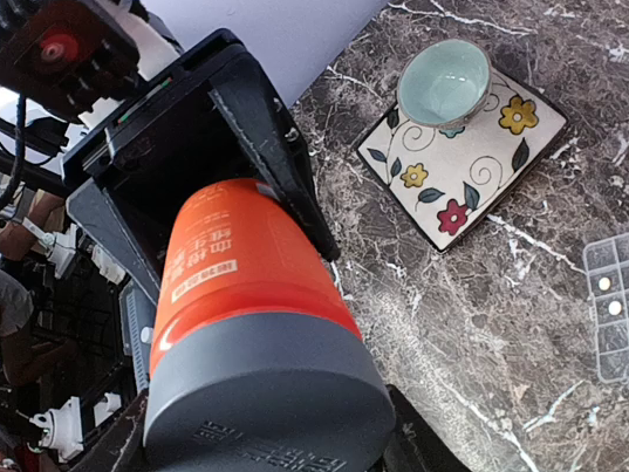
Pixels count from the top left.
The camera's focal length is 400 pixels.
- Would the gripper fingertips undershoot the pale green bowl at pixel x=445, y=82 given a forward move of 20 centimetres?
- yes
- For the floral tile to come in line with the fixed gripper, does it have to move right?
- no
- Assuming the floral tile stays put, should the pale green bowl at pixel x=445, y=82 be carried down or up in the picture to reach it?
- down
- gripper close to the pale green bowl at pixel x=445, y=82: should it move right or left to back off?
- left
